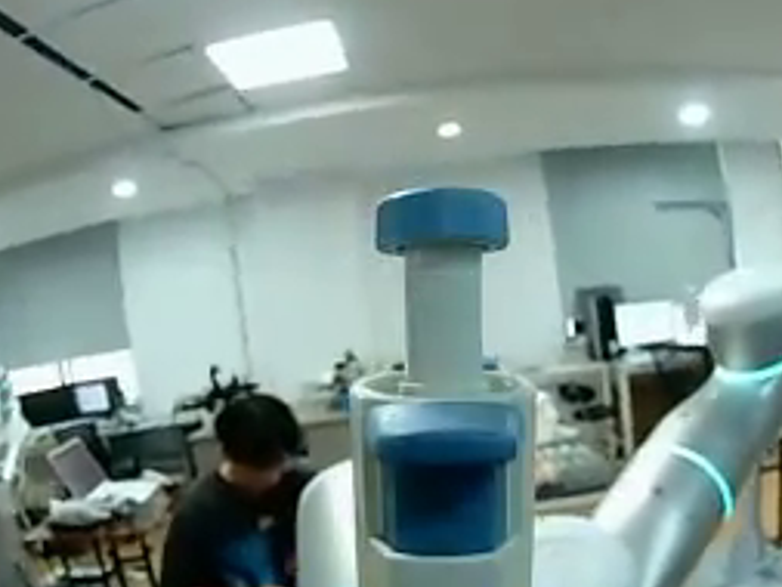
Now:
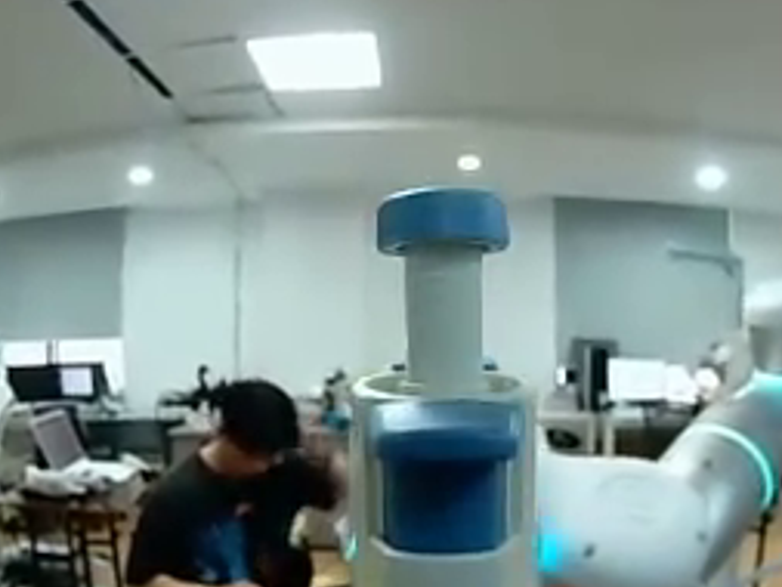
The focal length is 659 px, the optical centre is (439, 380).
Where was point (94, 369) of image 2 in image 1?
[107, 384]
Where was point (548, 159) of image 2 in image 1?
[529, 116]
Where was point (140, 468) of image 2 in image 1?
[162, 482]
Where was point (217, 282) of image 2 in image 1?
[218, 279]
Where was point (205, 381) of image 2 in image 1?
[217, 381]
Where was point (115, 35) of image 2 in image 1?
[73, 62]
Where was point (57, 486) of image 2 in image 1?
[82, 515]
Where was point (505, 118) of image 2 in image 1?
[479, 84]
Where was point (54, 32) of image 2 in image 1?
[12, 70]
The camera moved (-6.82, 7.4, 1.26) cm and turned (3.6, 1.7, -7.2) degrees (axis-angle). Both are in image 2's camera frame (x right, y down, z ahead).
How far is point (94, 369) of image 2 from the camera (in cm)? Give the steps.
Same point in image 1: (107, 384)
Lens distortion: too large to triangulate
Depth ≈ 494.6 cm
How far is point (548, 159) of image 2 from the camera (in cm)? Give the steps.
Same point in image 1: (529, 116)
Lens distortion: too large to triangulate
Depth ≈ 433.7 cm
